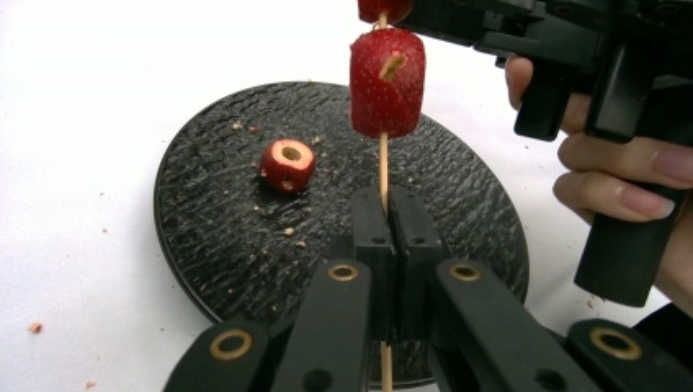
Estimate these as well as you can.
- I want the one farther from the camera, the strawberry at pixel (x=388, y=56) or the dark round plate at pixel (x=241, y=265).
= dark round plate
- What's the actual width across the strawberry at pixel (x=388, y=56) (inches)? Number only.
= 0.7
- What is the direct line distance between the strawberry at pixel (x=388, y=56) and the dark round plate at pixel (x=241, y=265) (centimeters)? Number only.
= 11.5
